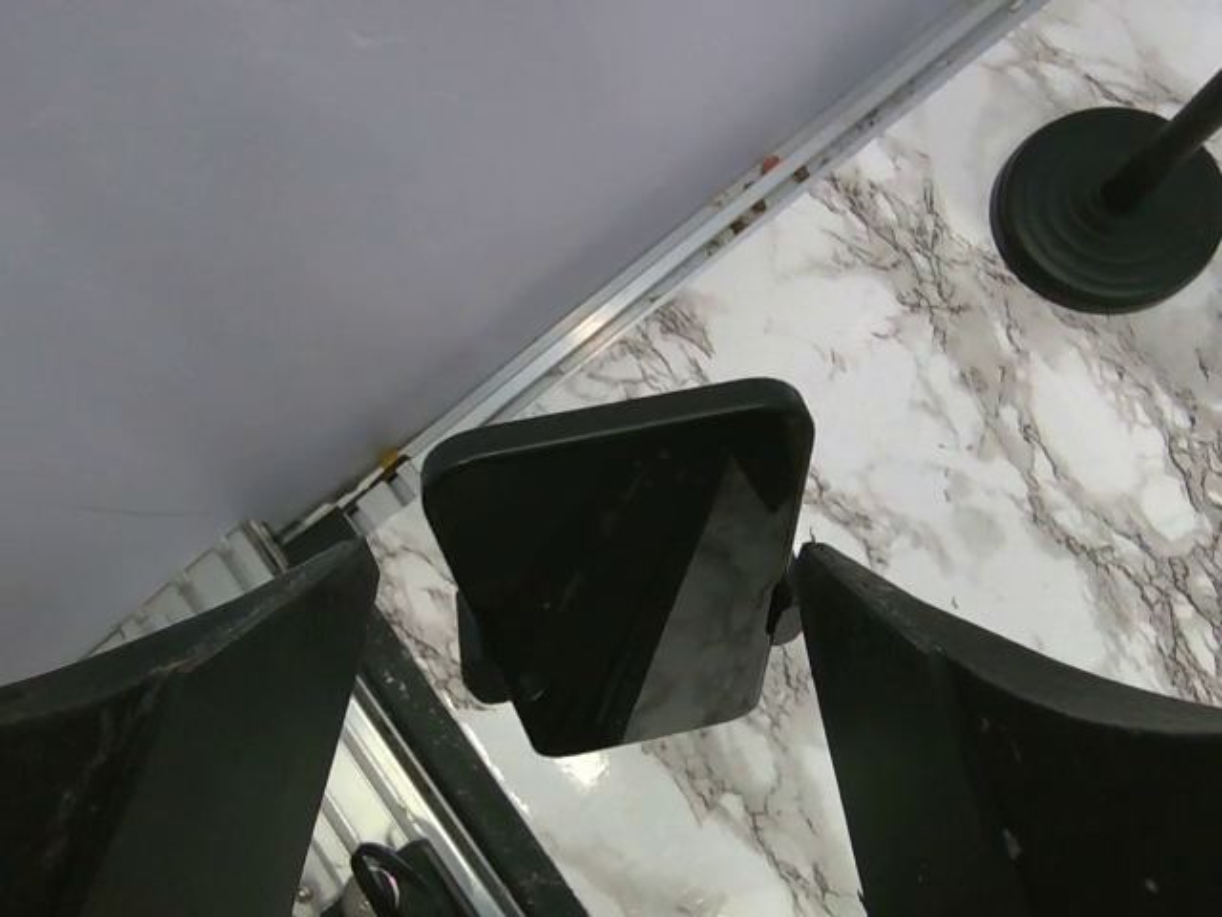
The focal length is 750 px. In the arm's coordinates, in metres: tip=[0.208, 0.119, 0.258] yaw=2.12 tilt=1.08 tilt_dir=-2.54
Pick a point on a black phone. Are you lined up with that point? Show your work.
Black phone: pixel (617, 535)
Going straight down, the gripper lands at: (584, 561)
Gap right in the image: about 0.008 m
Gap up in the image: about 0.005 m
Image right, in the arm's axes = (cos(yaw), sin(yaw)) = (cos(2.12), sin(2.12)) = (-0.522, 0.853)
Image up, in the arm's axes = (-sin(yaw), cos(yaw)) = (-0.853, -0.522)
Move = gap right * image right + gap up * image up = 0.008 * (-0.522, 0.853) + 0.005 * (-0.853, -0.522) = (-0.008, 0.004) m
Goal = tip + move = (0.208, 0.119) + (-0.008, 0.004) = (0.200, 0.123) m
Distance to move = sqrt((-0.008)^2 + 0.004^2) = 0.009 m
Lined up (within 0.02 m)? 0.009 < 0.02, so yes
